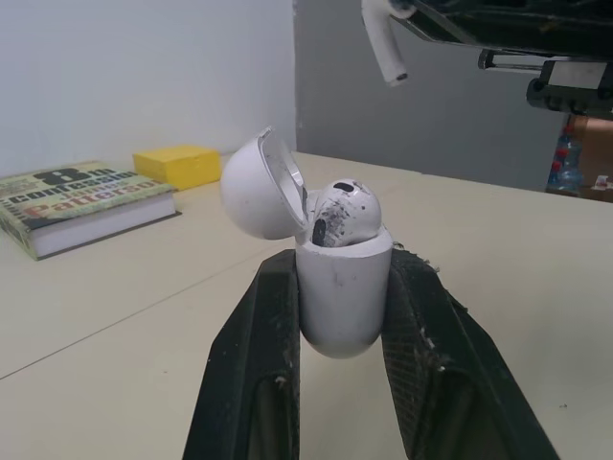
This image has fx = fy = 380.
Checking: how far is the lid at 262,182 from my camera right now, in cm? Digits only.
6.6
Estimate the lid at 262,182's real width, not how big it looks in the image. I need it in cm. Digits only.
1.7
